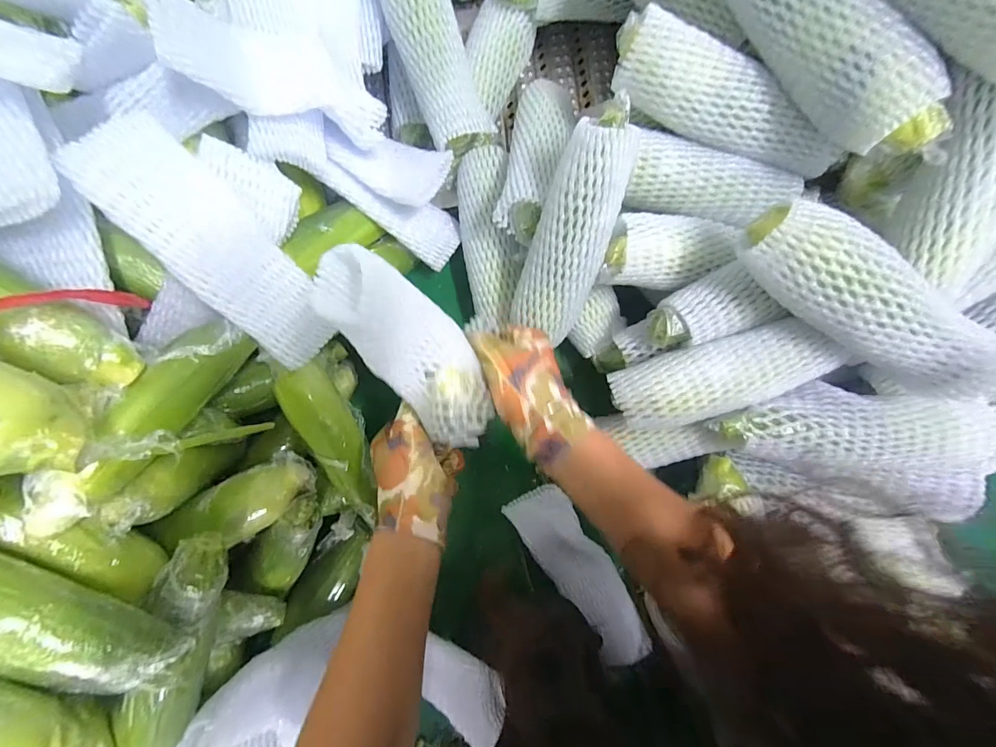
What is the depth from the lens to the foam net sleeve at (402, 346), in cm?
30.0
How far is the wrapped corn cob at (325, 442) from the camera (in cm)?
43.4
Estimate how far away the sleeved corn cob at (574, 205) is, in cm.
39.3
